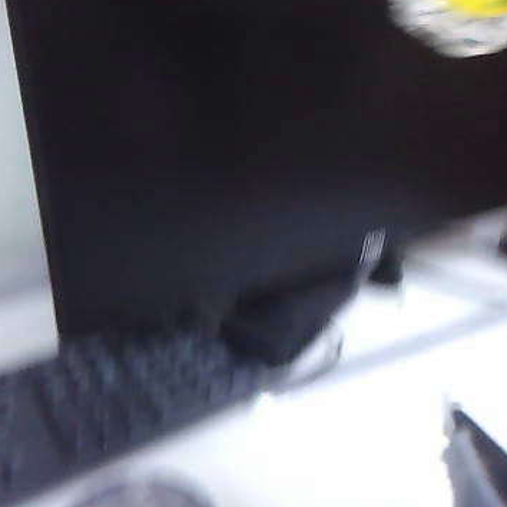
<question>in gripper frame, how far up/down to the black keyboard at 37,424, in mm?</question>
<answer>down 297</answer>
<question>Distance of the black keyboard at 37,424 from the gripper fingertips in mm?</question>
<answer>419</answer>
